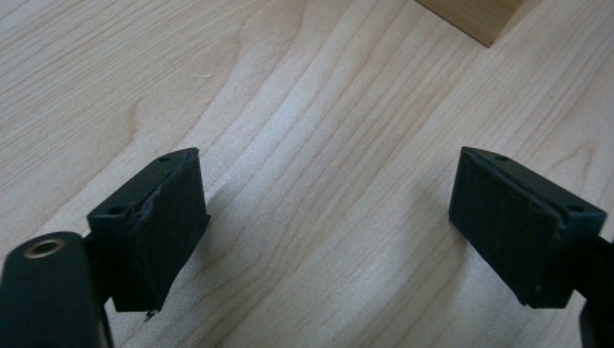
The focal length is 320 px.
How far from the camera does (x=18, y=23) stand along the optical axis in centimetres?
13.2

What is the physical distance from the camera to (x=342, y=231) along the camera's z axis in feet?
0.32

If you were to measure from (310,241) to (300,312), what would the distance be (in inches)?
0.80

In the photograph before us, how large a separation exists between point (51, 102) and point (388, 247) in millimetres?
132

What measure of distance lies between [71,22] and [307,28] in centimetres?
10.1

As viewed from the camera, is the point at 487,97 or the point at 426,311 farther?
the point at 487,97

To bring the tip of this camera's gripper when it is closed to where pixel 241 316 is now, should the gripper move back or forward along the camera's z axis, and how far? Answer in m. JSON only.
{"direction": "back", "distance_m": 0.019}

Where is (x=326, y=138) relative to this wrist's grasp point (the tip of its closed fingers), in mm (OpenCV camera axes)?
(2, -8, 4)

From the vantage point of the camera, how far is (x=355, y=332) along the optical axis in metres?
0.09

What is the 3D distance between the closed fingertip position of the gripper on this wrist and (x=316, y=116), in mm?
18

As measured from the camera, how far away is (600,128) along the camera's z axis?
0.11m

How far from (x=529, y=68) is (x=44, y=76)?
19.2 cm

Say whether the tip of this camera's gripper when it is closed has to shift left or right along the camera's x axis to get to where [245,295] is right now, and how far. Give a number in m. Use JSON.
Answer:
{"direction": "left", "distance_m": 0.022}

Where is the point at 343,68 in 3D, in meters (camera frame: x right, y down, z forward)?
(0.015, -0.042, 0.124)

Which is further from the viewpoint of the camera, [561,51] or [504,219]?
[561,51]

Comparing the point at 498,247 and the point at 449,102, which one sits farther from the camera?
the point at 449,102

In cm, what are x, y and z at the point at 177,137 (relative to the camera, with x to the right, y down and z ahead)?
(-4.6, -1.3, 11.1)

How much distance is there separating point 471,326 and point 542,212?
0.155ft

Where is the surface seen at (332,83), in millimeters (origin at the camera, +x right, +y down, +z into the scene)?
(10, -35, 121)

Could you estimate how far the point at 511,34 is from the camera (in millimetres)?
132

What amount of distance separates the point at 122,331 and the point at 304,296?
5.2cm

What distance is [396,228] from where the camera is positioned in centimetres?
9.9

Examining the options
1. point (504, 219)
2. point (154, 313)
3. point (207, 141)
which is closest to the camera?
point (504, 219)

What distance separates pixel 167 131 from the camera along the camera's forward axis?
11.2cm

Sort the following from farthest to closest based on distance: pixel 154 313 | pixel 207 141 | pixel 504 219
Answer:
1. pixel 207 141
2. pixel 154 313
3. pixel 504 219

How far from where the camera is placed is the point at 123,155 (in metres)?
0.11

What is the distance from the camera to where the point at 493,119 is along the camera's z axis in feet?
0.38
